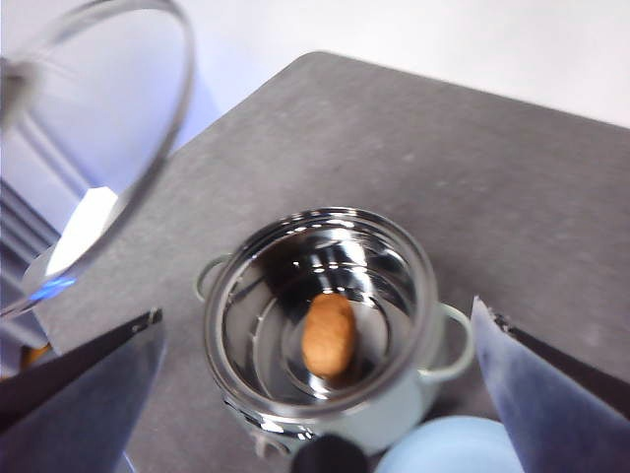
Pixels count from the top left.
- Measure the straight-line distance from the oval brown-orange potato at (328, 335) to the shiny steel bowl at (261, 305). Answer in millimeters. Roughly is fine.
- roughly 122 millimeters
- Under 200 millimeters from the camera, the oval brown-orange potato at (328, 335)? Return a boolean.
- false
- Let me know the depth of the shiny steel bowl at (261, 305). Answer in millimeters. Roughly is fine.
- roughly 535 millimeters
